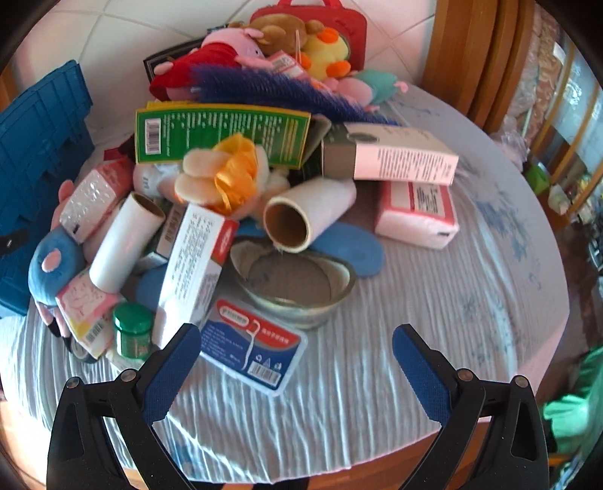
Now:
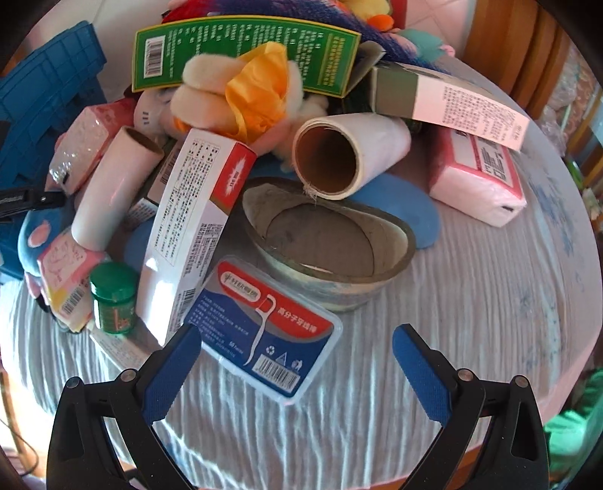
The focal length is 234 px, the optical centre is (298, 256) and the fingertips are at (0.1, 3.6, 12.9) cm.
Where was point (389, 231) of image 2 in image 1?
[336, 269]
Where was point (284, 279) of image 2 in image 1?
[264, 308]
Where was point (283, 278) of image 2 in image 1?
[263, 308]
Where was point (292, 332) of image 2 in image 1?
[272, 344]
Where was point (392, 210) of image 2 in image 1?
[340, 252]
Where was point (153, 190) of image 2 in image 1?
[160, 246]
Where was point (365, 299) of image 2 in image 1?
[324, 318]
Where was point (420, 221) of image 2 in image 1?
[365, 256]
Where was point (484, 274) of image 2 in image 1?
[426, 290]
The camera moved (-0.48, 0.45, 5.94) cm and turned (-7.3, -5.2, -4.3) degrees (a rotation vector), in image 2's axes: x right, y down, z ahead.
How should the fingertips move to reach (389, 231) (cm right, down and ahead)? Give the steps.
In image 1: (336, 269)
Lens distortion: too large to triangulate
Depth by eye ≈ 13.8 cm
Right of the camera ≈ 5.7 cm
Down from the camera ≈ -1.6 cm
From the fingertips = (right, down, depth) - fingertips = (5.7, -1.6, 13.8) - (0.1, 3.6, 12.9) = (5.6, -5.2, 0.9) cm
Would closing now pinch that exact spot? no
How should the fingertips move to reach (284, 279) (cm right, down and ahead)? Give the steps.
In image 1: (264, 308)
Lens distortion: small
With the camera's turn undone = (264, 308) rotated by (7.3, 5.2, 4.3) degrees = (283, 275)
Parallax in y = 275 - 279 = -4 px, too small to triangulate
Depth by eye ≈ 13.8 cm
Right of the camera = (x - centre x) * depth / focal length = (284 - 298) * 13.8 / 234 = -0.8 cm
Down from the camera = (y - centre y) * depth / focal length = (279 - 256) * 13.8 / 234 = 1.4 cm
From the fingertips = (right, down, depth) - fingertips = (-0.8, 1.4, 13.8) - (0.1, 3.6, 12.9) = (-0.9, -2.2, 0.9) cm
Would closing now pinch that exact spot? no
